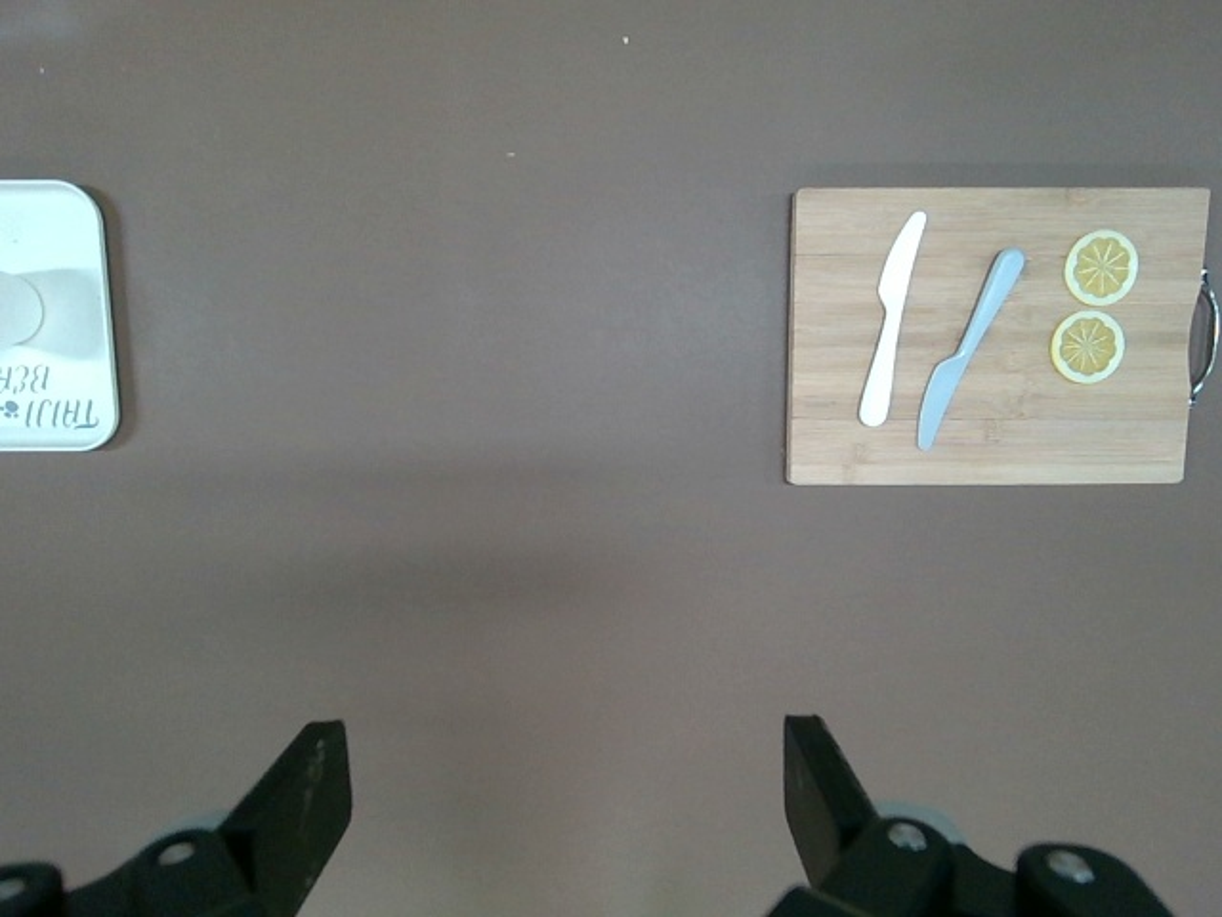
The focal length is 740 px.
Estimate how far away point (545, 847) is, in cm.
66.6
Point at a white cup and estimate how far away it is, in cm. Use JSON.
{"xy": [20, 297], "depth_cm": 61.0}
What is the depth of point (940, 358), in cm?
59.8
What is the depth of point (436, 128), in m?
0.594
